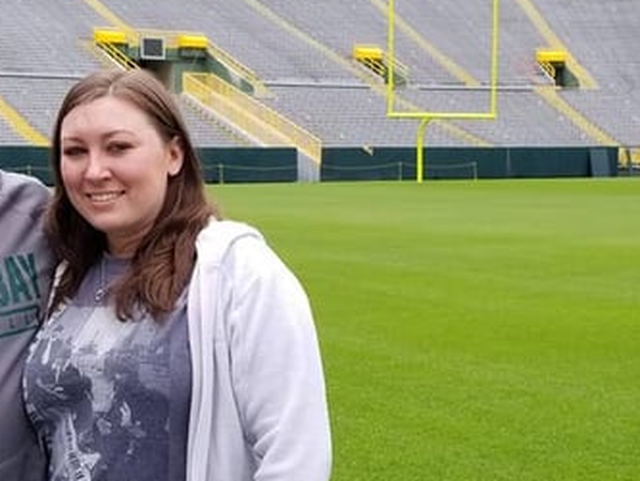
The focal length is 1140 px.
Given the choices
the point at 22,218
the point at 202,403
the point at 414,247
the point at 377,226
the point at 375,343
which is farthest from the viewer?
the point at 377,226

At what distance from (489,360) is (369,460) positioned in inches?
100

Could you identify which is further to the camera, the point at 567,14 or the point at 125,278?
the point at 567,14

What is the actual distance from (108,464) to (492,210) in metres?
21.2

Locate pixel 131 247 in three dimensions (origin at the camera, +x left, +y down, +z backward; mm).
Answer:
(345, 13, -2082)

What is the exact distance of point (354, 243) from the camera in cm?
1627

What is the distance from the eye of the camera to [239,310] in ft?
6.16

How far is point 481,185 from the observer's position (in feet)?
113

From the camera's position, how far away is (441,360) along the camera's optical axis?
794 cm

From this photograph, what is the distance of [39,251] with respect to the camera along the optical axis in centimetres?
220

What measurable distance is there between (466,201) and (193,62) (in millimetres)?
21224

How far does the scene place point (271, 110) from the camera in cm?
4130

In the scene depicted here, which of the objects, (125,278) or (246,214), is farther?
(246,214)

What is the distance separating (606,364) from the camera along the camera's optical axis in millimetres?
7684

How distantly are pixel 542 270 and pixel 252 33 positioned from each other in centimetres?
3488

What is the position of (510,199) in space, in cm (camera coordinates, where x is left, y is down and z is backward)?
(-450, -97, -2692)

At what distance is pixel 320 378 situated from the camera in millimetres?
1944

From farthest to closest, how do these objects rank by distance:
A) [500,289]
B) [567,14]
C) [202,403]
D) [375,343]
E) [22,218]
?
[567,14] → [500,289] → [375,343] → [22,218] → [202,403]

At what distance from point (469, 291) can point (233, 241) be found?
9.51 meters

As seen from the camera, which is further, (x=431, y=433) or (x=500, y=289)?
(x=500, y=289)

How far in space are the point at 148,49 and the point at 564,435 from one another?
39290 mm

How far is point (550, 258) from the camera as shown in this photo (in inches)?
557

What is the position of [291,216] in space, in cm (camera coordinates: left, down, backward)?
(54, -45, -2151)
